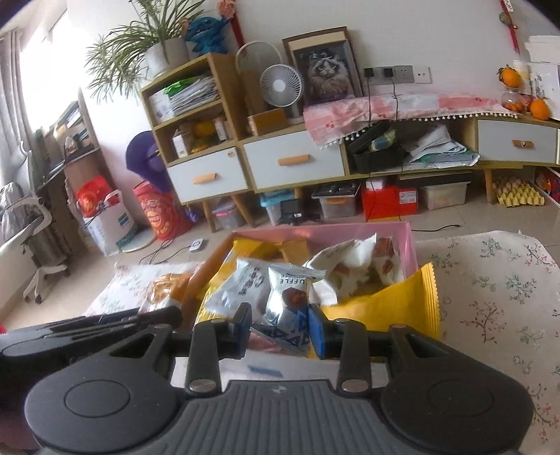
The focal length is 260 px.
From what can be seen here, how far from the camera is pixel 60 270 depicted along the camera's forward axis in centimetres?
143.0

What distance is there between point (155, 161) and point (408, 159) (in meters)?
1.121

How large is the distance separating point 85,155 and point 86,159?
0.119 ft

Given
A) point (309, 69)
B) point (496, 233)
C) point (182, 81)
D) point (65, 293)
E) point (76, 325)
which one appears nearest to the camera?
point (76, 325)

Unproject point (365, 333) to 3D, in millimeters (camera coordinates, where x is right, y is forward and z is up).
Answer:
(30, 85, -30)

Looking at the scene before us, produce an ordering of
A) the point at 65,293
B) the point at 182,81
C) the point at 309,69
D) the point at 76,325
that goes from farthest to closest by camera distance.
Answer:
the point at 65,293 > the point at 309,69 > the point at 182,81 > the point at 76,325

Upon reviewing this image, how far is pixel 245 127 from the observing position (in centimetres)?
98.9

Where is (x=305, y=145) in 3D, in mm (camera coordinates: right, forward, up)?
(89, 903, 375)

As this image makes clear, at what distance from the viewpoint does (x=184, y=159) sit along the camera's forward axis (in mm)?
1037

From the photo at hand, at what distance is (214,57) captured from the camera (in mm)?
783

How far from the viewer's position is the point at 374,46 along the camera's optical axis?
2.696 feet

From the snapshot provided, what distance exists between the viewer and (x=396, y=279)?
0.216m

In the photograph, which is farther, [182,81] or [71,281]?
[71,281]

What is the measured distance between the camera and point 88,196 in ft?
4.129

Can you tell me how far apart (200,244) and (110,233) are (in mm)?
742

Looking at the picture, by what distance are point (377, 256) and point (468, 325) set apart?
0.119m

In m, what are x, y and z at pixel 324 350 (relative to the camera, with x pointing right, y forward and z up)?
(0.016, 0.092, -0.039)

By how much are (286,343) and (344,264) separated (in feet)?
0.366

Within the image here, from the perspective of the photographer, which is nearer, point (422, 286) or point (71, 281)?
point (422, 286)

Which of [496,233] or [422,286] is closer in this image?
[422,286]

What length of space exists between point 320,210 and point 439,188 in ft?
1.699

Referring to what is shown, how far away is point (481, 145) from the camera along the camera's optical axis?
2.314ft

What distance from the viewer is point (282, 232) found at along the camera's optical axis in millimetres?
358
